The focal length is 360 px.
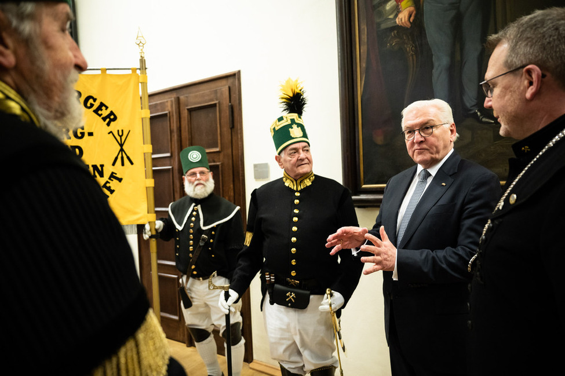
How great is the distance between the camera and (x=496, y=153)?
217 centimetres

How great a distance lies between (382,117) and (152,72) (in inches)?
111

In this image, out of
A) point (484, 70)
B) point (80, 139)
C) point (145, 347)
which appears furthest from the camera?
point (80, 139)

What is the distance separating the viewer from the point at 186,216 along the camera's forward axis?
121 inches

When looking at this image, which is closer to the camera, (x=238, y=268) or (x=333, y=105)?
(x=238, y=268)

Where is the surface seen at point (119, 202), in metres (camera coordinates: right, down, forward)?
(-1.27, 0.11, 2.82)

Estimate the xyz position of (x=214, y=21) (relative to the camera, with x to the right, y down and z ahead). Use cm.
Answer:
(-67, -163, 356)

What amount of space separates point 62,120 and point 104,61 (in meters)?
4.62

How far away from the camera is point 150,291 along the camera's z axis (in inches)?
169

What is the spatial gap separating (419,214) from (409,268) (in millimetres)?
271

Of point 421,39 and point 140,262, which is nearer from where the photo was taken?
point 421,39

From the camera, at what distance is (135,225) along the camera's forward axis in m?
2.92

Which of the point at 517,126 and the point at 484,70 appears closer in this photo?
the point at 517,126

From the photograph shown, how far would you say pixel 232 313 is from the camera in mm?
2482

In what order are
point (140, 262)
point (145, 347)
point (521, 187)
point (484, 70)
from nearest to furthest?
point (145, 347), point (521, 187), point (484, 70), point (140, 262)

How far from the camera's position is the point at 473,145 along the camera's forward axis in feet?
7.29

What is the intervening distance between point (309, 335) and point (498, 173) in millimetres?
1486

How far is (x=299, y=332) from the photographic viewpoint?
7.06 feet

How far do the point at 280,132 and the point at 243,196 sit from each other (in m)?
1.29

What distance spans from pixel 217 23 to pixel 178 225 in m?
1.99

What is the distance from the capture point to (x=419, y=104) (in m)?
1.81

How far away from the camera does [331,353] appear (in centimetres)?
221

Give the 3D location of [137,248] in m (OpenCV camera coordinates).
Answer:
(-1.80, 0.75, 4.48)
